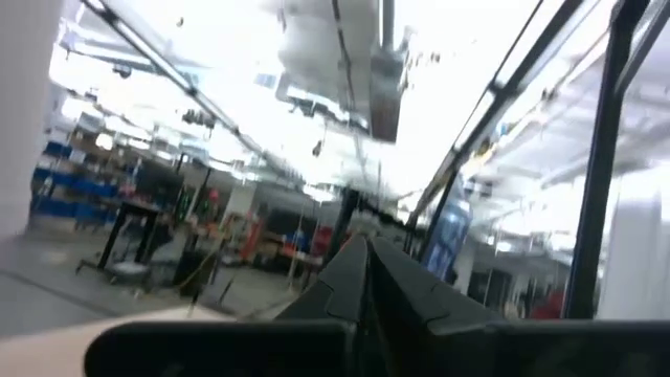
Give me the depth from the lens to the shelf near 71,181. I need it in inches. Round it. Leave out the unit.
158
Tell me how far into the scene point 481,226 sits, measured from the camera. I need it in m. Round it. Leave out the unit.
4.20
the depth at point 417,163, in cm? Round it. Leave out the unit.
413
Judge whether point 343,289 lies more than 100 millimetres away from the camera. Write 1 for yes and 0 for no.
0
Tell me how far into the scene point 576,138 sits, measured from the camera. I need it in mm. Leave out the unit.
3086
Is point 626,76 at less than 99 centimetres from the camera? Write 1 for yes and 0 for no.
1
